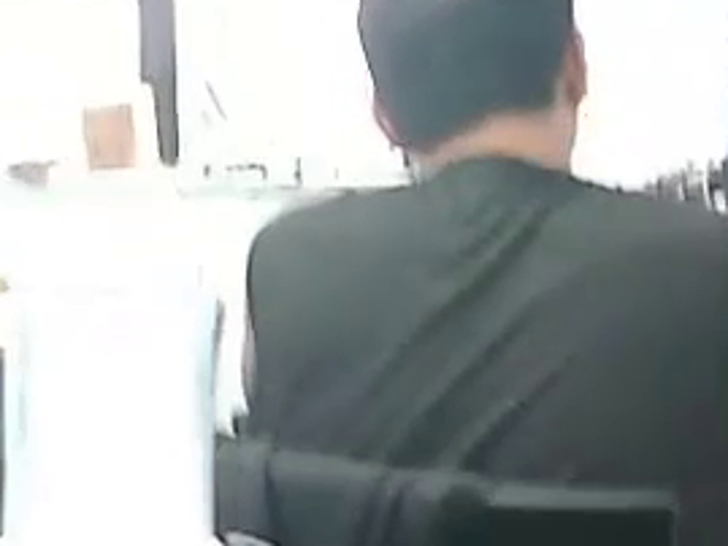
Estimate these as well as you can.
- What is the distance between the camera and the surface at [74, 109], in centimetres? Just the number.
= 304
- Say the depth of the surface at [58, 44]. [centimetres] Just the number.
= 304
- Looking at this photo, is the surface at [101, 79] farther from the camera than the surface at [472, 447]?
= Yes
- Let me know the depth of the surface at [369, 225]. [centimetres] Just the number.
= 86
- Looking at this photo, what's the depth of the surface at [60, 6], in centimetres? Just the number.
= 302
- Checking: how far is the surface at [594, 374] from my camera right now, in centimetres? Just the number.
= 79
